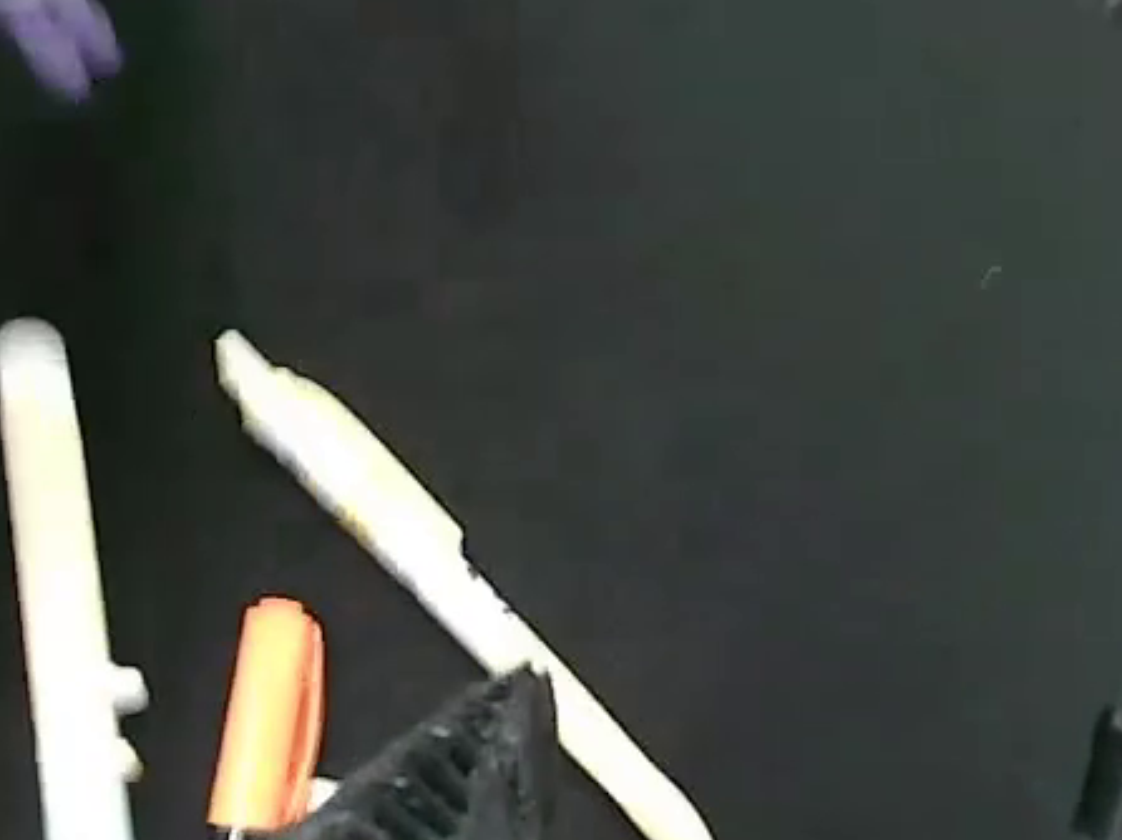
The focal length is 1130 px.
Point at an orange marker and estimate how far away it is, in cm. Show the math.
Pixel: (262, 728)
Endpoints: (222, 745), (316, 762)
Size in the image = √((316 - 222)² + (762 - 745)²) = 96 px
Actual size ≈ 1.7 cm
Depth = focal length · actual size / size in the image = 1130 · 1.7 / 96 = 20.0 cm
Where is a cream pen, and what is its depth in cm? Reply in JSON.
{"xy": [456, 587], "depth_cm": 23.4}
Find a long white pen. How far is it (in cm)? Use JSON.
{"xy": [64, 635], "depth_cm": 20.4}
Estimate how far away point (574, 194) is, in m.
0.27
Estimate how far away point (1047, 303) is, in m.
0.31
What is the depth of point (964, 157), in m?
0.32
